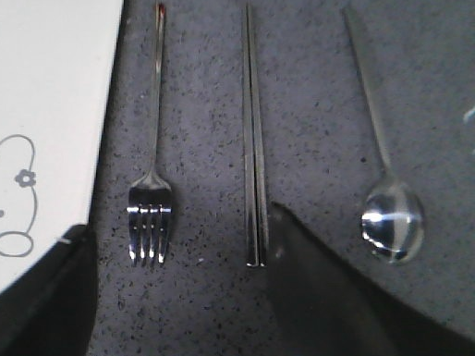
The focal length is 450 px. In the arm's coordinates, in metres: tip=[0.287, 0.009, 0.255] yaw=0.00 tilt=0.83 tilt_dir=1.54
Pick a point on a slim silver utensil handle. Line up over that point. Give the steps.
Slim silver utensil handle: pixel (357, 29)
Going straight down, the gripper lands at: (181, 311)
Error right in the image ≈ 0.129 m
Error up in the image ≈ 0.185 m
Image right, in the arm's axes = (cos(yaw), sin(yaw)) = (cos(0.00), sin(0.00)) = (1.000, 0.000)
Image up, in the arm's axes = (-sin(yaw), cos(yaw)) = (0.000, 1.000)
Move = error right × image right + error up × image up = 0.129 × (1.000, 0.000) + 0.185 × (0.000, 1.000) = (0.129, 0.185) m
Goal = tip + move = (0.287, 0.009) + (0.129, 0.185) = (0.416, 0.194) m
Distance to move = √(0.129² + 0.185²) = 0.226 m
Lined up before the move (within 0.02 m)? 0.226 ≥ 0.02, so no
